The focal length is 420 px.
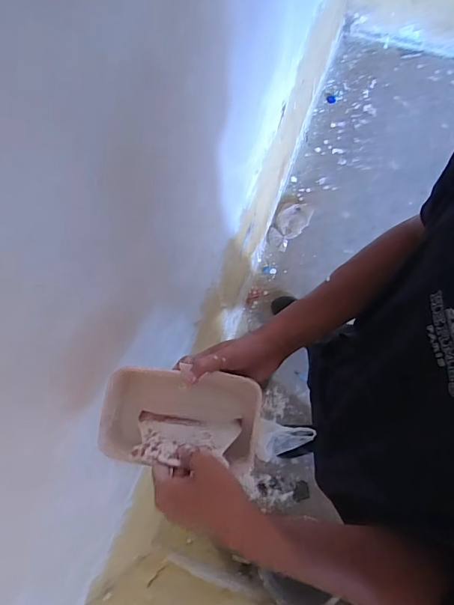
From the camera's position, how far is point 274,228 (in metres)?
1.718

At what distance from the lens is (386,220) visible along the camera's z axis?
5.648 feet

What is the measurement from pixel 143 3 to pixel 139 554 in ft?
4.232

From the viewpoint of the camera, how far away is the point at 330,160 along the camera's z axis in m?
1.845

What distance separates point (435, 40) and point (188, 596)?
2.442 meters

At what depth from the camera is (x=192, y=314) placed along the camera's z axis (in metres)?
1.012

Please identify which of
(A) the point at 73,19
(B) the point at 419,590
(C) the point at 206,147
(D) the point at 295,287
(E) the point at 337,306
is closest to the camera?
(B) the point at 419,590

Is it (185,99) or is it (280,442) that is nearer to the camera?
(185,99)

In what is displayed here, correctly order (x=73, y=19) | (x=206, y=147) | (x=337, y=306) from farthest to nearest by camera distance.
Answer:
(x=206, y=147) > (x=73, y=19) > (x=337, y=306)

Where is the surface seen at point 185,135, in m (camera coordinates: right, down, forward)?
(-0.089, -0.357, 0.903)

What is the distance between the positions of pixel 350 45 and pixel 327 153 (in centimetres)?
68.7

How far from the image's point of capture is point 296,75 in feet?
4.250

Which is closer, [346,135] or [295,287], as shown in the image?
[295,287]

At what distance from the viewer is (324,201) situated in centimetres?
176.2

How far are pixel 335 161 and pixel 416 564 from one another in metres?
1.701

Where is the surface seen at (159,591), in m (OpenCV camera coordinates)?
(-0.165, 0.705, 1.030)

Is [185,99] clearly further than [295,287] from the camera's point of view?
No

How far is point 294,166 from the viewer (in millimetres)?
1823

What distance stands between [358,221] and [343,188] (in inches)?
6.51

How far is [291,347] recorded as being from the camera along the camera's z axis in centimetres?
53.8

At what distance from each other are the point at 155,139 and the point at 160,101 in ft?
0.286

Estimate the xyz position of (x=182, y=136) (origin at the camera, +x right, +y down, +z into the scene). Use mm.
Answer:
(-95, -353, 901)

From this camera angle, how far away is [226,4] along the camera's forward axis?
2.389 feet
